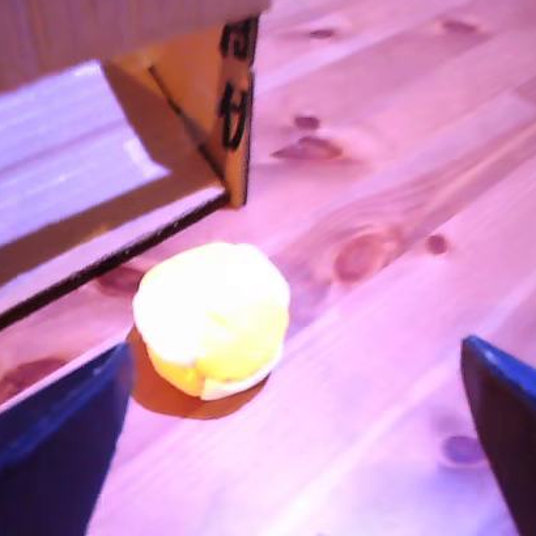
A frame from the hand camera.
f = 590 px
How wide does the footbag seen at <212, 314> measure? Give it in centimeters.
Approx. 5.6 cm
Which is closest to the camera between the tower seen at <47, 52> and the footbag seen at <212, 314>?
The tower
